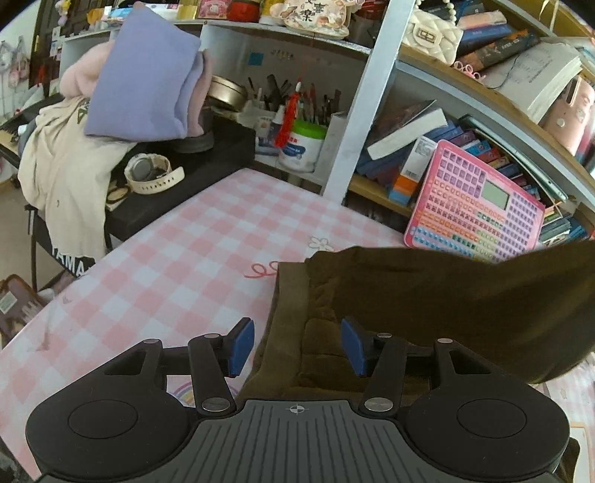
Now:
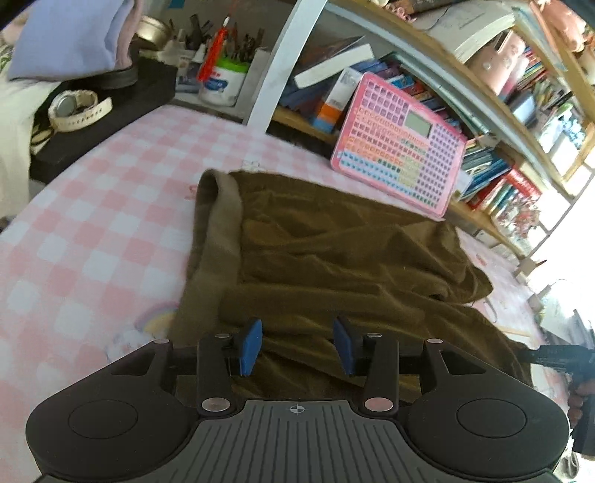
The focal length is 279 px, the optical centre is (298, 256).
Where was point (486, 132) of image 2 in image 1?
[564, 198]
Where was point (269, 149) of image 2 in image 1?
[341, 224]
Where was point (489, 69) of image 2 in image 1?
[563, 126]
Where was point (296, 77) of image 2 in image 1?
[369, 148]
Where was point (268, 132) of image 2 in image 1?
[343, 204]
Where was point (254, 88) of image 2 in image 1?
[331, 155]
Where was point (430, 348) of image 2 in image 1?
on the gripper
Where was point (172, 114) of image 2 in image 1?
[247, 180]
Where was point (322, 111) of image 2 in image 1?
[397, 183]
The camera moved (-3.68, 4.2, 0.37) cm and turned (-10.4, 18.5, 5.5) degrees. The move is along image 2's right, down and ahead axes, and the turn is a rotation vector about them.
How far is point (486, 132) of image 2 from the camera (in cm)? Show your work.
In image 1: (564, 198)
Lens distortion: too large to triangulate
Depth: about 48.6 cm
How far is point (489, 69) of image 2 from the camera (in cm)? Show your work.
In image 1: (563, 126)
Lens distortion: too large to triangulate
Depth: about 37.3 cm
